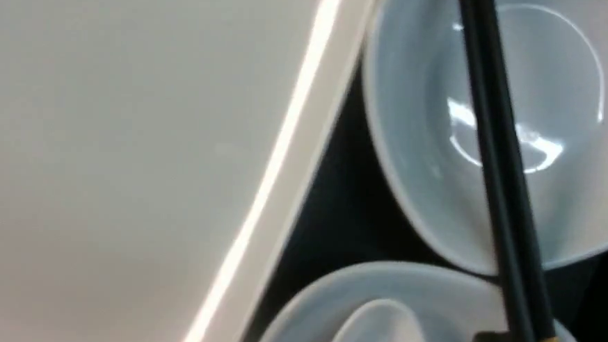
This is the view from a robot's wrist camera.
Based on this photo, what's the distance between the chopsticks at (502, 161) and the spot at (237, 265)? Answer: 4.2 inches
What is the distance between the camera and the chopsticks at (502, 161)? Answer: 8.8 inches
Estimate the distance between the camera and the spot at (237, 265). Answer: 9.5 inches
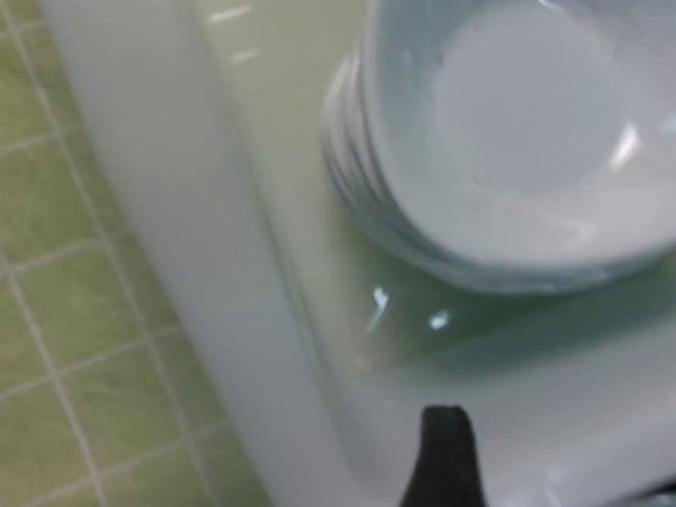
Based on this photo, what's the distance between the spot at (7, 325) and the spot at (450, 315)? Answer: 7.3 inches
What is the distance between the camera and the spot at (7, 325)? Answer: 11.6 inches
Estimate the distance between the camera and the spot at (496, 280). Answer: 9.1 inches
